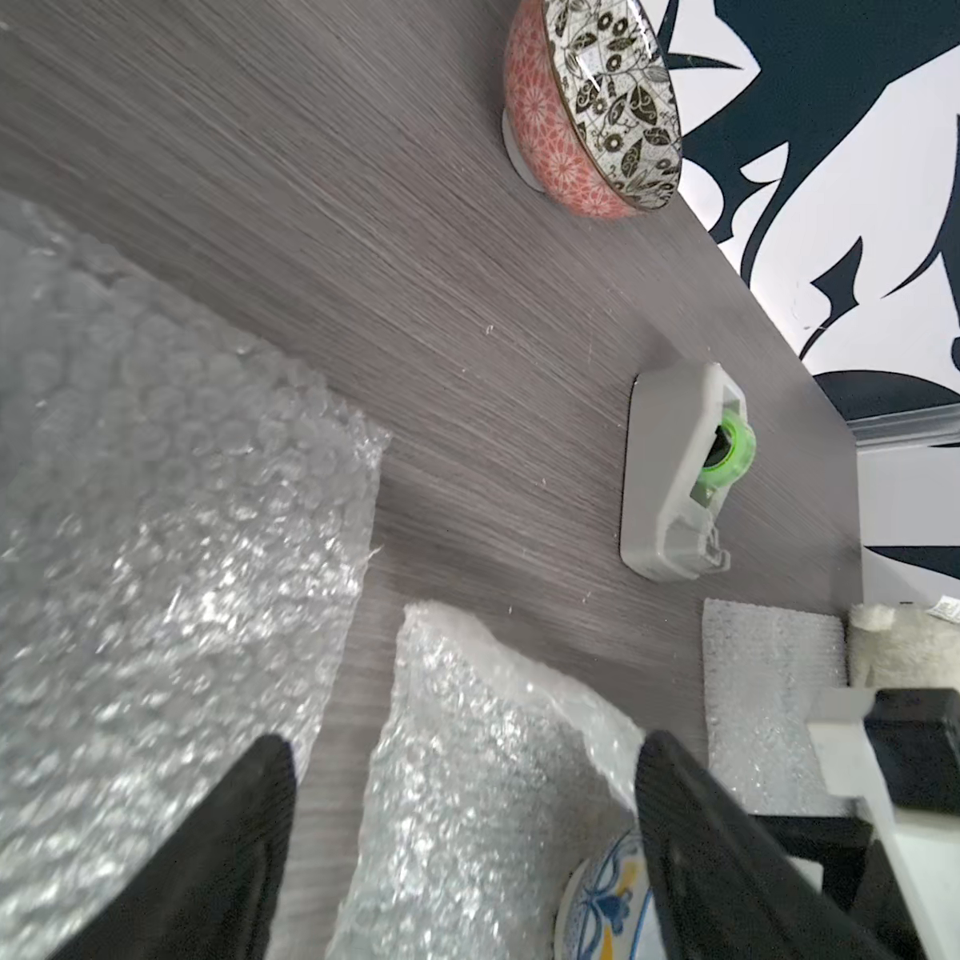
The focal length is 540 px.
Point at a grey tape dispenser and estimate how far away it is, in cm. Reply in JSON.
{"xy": [682, 474], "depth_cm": 29.6}
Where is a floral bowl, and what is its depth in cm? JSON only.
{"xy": [594, 110], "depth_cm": 30.2}
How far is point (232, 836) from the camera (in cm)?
7.3
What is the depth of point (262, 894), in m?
0.084
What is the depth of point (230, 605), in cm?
15.9
